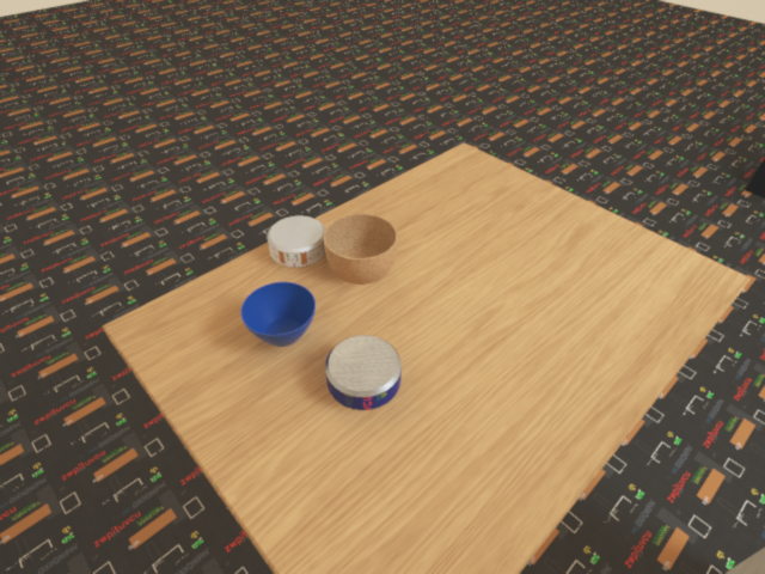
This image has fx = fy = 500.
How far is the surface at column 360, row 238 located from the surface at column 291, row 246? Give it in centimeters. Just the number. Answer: 10.7
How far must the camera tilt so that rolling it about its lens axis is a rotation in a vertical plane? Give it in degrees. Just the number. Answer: 44
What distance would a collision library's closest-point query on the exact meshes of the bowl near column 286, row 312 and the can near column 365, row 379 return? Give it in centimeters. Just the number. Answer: 4.0
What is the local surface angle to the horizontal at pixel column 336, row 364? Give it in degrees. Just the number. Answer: 0
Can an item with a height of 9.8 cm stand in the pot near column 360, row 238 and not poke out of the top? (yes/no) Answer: no
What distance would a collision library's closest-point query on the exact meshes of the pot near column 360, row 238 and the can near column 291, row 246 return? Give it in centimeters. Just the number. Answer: 0.7
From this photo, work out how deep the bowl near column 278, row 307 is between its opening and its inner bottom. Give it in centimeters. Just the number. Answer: 4.4
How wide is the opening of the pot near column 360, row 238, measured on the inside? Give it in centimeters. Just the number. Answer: 9.7
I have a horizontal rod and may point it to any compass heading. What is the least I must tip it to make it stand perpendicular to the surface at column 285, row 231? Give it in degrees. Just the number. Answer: 90
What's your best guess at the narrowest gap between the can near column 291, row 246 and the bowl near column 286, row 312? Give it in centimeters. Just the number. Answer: 7.7
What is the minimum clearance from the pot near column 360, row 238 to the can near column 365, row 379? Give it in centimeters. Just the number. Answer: 10.8
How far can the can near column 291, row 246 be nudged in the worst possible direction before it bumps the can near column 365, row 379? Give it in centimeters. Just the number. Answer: 16.9
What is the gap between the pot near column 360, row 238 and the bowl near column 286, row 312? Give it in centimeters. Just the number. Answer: 6.6
